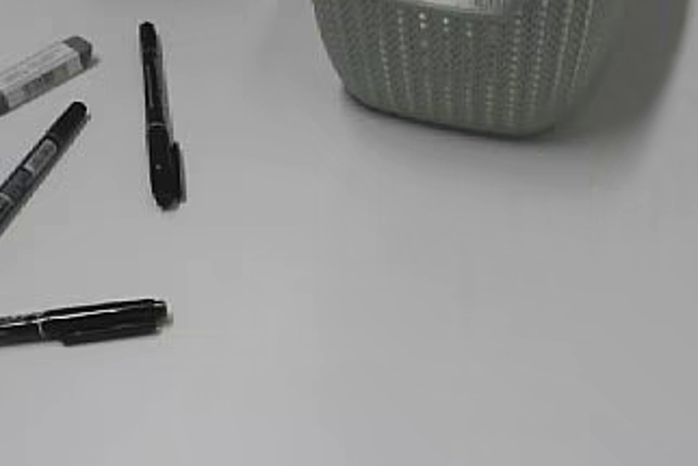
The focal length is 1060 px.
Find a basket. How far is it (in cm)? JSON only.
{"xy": [462, 20], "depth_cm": 46.0}
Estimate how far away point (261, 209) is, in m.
0.48
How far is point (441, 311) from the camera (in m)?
0.45
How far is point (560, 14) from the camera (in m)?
0.45
